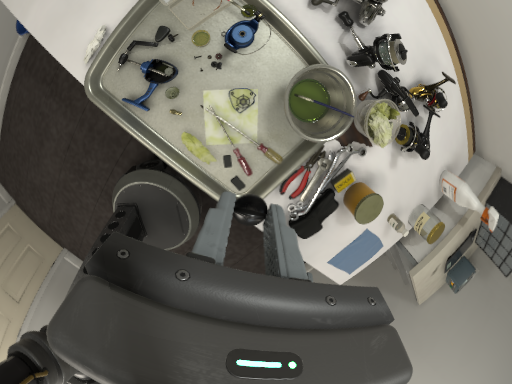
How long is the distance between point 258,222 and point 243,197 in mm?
24

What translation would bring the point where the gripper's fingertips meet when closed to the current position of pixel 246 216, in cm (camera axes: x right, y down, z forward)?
(-0.2, 0.4, -1.1)

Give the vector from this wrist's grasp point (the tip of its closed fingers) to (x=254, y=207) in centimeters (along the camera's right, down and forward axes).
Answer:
(0.3, -0.2, -0.6)

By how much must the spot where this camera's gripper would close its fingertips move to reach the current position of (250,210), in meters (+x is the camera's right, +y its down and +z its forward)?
(0.001, 0.000, -0.008)

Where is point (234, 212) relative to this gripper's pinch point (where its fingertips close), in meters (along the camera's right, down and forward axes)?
(-0.011, 0.002, -0.004)

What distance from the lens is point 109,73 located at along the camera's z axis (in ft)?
0.820

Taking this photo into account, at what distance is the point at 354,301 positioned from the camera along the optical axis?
6.1 cm

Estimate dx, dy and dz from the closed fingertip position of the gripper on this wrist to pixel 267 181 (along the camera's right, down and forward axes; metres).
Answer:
(0.027, -0.034, 0.241)

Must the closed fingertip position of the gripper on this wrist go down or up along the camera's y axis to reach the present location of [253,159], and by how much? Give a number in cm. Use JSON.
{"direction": "up", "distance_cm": 7.5}

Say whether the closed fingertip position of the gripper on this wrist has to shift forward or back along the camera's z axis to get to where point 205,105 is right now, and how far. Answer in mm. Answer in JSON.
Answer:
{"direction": "forward", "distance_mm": 161}

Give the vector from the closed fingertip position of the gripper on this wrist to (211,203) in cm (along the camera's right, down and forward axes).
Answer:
(-28.8, 6.2, 113.9)

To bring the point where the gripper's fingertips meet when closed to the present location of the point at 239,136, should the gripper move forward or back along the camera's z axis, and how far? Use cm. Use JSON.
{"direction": "forward", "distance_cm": 20.0}

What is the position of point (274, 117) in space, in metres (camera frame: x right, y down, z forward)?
(0.033, -0.135, 0.344)

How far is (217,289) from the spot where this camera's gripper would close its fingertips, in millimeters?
100

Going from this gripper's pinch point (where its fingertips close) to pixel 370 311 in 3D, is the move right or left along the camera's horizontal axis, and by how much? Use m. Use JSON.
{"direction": "right", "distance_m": 0.047}

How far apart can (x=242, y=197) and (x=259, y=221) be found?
2.4 cm

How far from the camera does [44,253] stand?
1.080 metres

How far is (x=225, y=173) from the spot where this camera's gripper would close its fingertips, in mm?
245

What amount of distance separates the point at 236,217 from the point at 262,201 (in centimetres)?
2.4

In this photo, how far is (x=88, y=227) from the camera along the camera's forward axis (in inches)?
49.08
